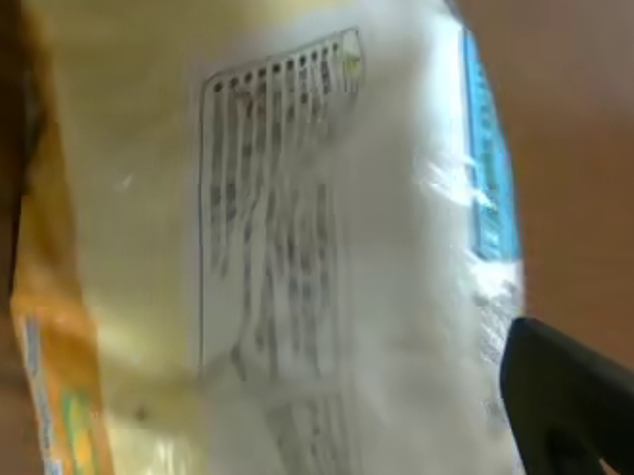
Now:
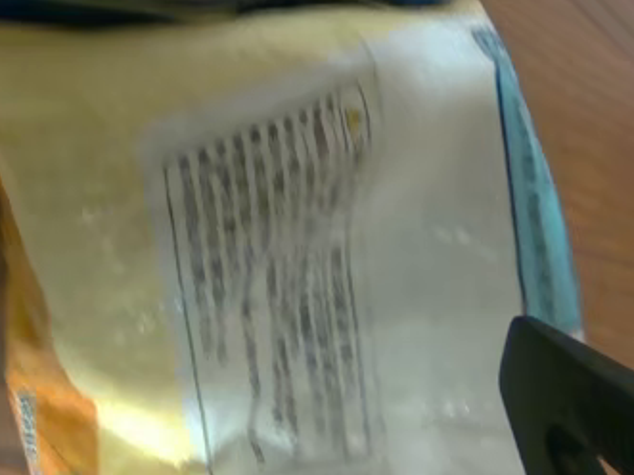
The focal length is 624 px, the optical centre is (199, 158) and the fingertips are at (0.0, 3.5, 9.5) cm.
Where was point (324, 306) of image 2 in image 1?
[308, 236]
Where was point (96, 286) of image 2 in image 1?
[128, 199]
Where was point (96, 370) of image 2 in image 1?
[113, 285]
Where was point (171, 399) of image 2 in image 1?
[177, 315]
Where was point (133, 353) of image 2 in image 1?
[150, 267]
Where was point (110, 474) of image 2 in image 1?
[113, 386]
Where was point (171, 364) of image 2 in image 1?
[182, 280]
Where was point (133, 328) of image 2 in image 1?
[153, 242]
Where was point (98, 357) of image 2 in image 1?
[117, 270]
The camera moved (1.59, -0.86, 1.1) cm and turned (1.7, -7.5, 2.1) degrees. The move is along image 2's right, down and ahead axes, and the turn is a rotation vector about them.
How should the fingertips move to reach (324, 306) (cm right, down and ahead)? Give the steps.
Same point in image 1: (308, 236)
Lens distortion: small
With the camera's turn undone = (308, 236) rotated by (-1.7, 7.5, -2.1) degrees = (399, 252)
Shift in x = 399 - 324 = 75 px
Pixels from centre = 399 - 199 = 200 px
Depth = (focal length * move right - pixels from centre * move ahead) / shift = (624 * 1.59 - 200 * 1.1) / 75 = (992.16 - 220) / 75 = 772.16 / 75 = 10.3 cm
Right of the camera = (x - centre x) * depth / focal length = (324 - 199) * 10.3 / 624 = 2.1 cm
Down from the camera = (y - centre y) * depth / focal length = (306 - 158) * 10.3 / 624 = 2.4 cm
From the fingertips = (right, down, depth) - fingertips = (2.1, 2.4, 10.3) - (0.0, 3.5, 9.5) = (2.1, -1.1, 0.8) cm
Would closing now pinch that exact spot? maybe
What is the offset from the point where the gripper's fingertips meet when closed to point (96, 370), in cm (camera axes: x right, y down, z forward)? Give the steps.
Same point in image 1: (113, 285)
Lens distortion: small
With the camera's turn undone = (113, 285) rotated by (-1.7, 7.5, -2.1) degrees = (200, 305)
Shift in x = 200 - 96 = 104 px
Pixels from centre = 200 - 199 = 1 px
Depth = (focal length * move right - pixels from centre * move ahead) / shift = (624 * 1.59 - 1 * 1.1) / 104 = (992.16 - 1.1) / 104 = 991.06 / 104 = 9.5 cm
Right of the camera = (x - centre x) * depth / focal length = (96 - 199) * 9.5 / 624 = -1.6 cm
Down from the camera = (y - centre y) * depth / focal length = (370 - 158) * 9.5 / 624 = 3.2 cm
From the fingertips = (right, down, depth) - fingertips = (-1.6, 3.2, 9.5) - (0.0, 3.5, 9.5) = (-1.6, -0.3, 0.0) cm
Would closing now pinch that exact spot? yes
